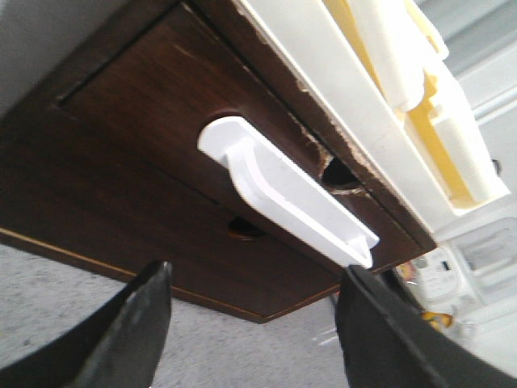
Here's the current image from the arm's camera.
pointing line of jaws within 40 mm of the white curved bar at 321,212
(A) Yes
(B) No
(B)
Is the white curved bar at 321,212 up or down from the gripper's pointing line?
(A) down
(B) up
(A)
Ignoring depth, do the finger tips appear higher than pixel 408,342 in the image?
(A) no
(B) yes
(B)
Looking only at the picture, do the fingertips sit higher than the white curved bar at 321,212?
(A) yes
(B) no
(B)
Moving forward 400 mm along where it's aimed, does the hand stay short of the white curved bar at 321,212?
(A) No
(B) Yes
(A)
